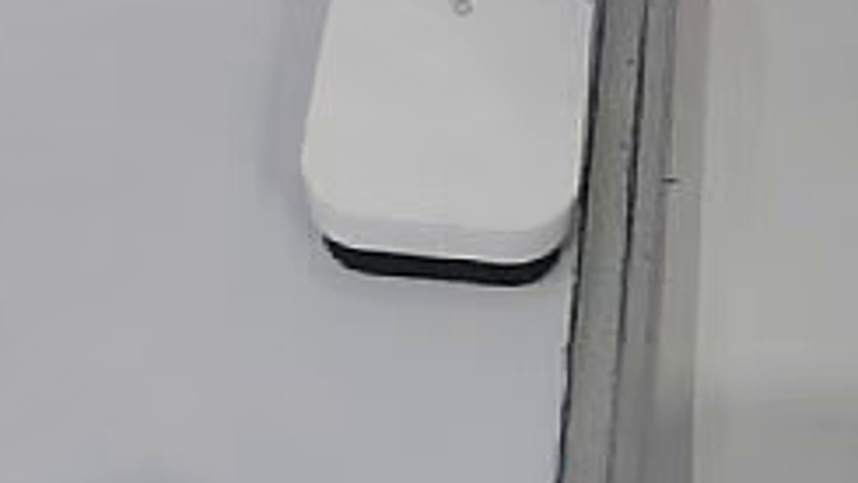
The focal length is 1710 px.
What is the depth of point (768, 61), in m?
0.44
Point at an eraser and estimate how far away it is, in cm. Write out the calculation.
Pixel: (457, 61)
Edge pixels: (319, 40), (590, 74)
Apparent span = √((590 − 319)² + (74 − 40)²) = 273 px
Actual span ≈ 6.1 cm
Depth = focal length × actual span / apparent span = 1710 × 6.1 / 273 = 38.2 cm
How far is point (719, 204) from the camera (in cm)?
41.1
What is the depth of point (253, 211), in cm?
39.2
